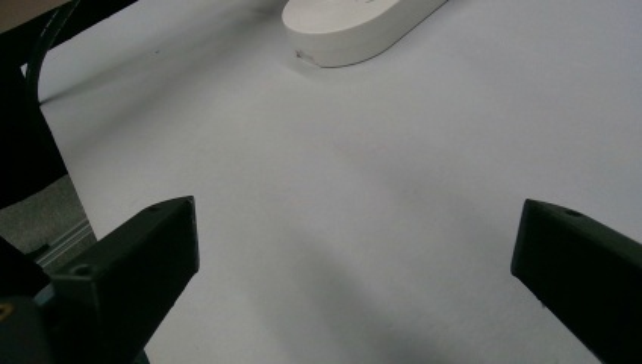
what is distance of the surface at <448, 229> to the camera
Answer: about 15.8 centimetres
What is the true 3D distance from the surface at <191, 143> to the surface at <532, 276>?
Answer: about 23.7 centimetres
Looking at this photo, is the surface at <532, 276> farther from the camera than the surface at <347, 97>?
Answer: no
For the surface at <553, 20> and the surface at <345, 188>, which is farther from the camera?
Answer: the surface at <553, 20>
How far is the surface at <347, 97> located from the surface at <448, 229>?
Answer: about 12.0 centimetres
